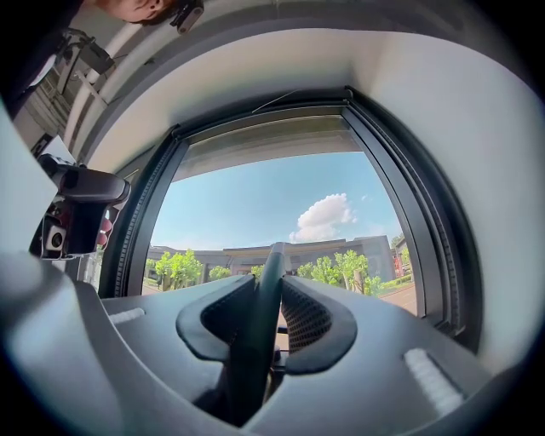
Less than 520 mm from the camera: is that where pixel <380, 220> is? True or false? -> true
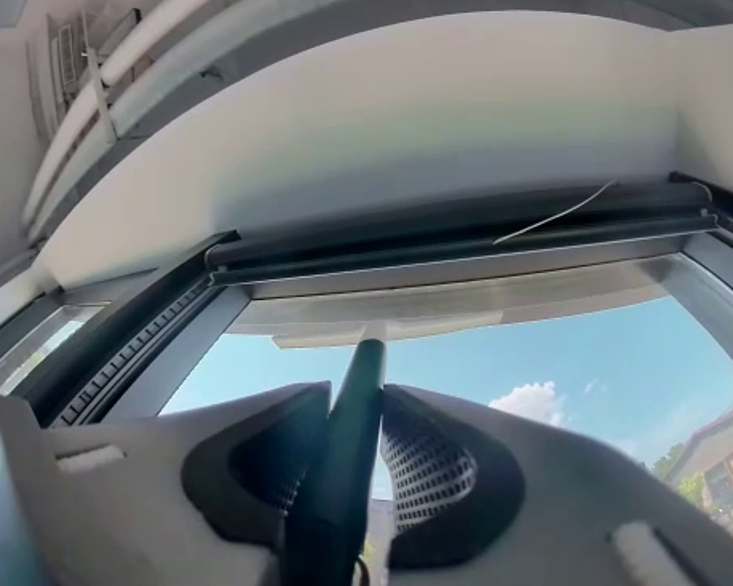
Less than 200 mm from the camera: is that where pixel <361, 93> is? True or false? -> false
